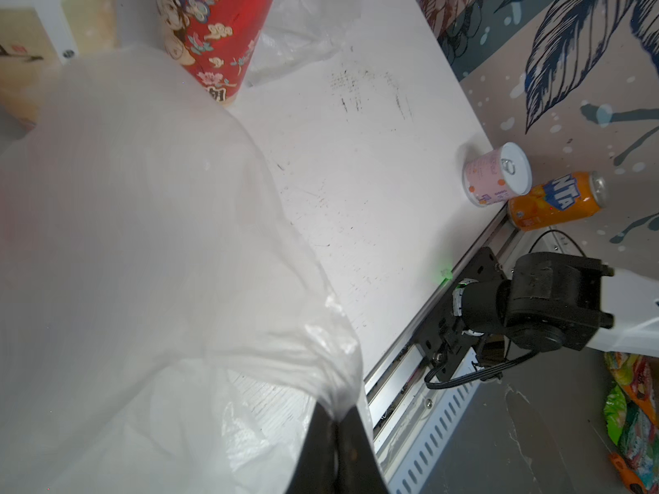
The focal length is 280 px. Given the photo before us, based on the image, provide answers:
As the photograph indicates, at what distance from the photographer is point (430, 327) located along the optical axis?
347 mm

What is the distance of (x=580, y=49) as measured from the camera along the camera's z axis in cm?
38.4

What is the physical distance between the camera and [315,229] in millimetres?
306

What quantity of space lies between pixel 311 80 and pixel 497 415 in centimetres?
48.3

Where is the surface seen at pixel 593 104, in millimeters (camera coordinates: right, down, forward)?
(392, -198, 404)

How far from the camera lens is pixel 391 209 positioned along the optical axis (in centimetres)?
36.0

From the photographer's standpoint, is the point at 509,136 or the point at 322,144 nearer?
the point at 322,144

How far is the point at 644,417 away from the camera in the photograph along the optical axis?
515mm

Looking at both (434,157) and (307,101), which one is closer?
(307,101)

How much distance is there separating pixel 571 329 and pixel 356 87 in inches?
13.69

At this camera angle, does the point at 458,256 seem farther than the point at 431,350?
Yes

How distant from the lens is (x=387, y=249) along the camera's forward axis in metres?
0.347

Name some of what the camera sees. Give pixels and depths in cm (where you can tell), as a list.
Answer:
- orange Fanta can [555, 200]: 41.0 cm
- pink can [496, 175]: 39.2 cm
- clear plastic carrier bag [131, 256]

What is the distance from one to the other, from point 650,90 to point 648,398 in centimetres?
52.1

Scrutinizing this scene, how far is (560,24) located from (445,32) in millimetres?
183

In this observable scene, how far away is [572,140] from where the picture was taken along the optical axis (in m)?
0.444

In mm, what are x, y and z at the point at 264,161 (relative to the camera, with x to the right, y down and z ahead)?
(-68, -84, 290)

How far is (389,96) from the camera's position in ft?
1.287
